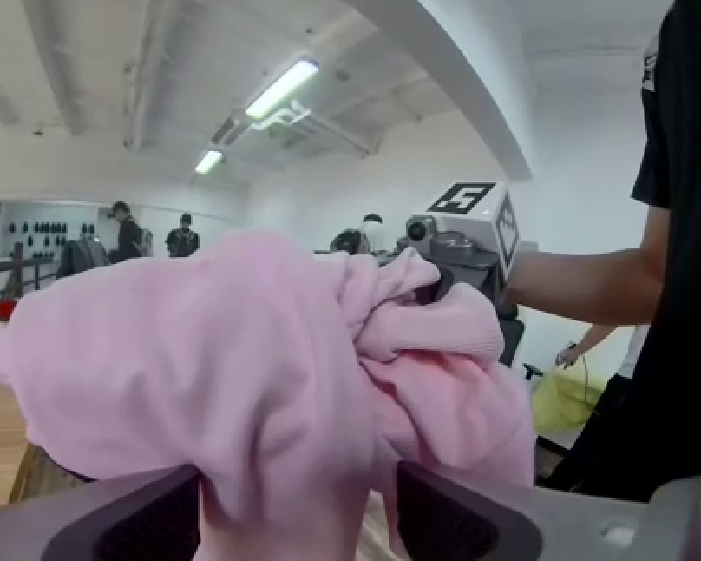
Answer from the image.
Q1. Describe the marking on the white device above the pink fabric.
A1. It has a blocky black-and-white square marker printed on it.

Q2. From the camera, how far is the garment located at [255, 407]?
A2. 8 cm.

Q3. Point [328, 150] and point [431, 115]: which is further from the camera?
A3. Point [328, 150].

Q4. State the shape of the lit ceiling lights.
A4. The lit ceiling lights are long and rectangular.

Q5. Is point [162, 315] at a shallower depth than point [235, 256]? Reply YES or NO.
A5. YES.

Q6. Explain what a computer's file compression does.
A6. File compression encodes data more compactly so that it takes up less storage space.

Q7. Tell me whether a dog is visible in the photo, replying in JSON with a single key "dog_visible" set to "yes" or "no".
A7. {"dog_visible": "no"}

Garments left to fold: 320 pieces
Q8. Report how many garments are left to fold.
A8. There are 320 pieces left to fold.

